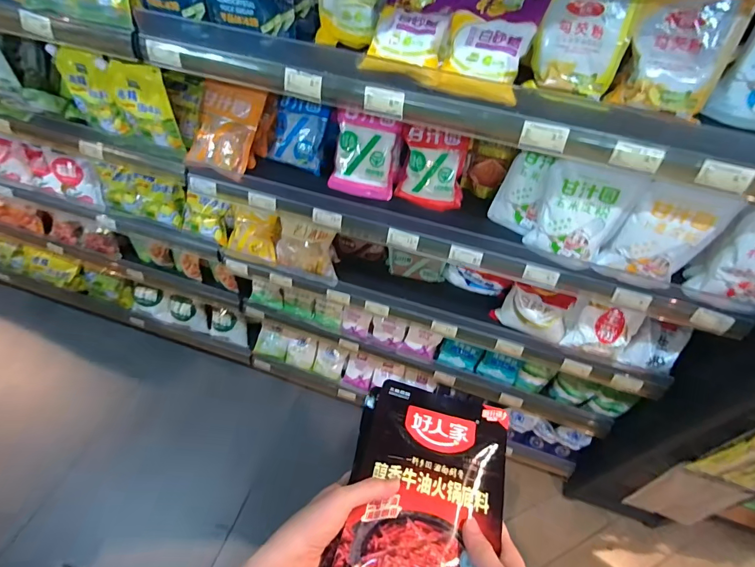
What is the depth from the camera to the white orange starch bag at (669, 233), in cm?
68.3
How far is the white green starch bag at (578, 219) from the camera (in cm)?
71.1
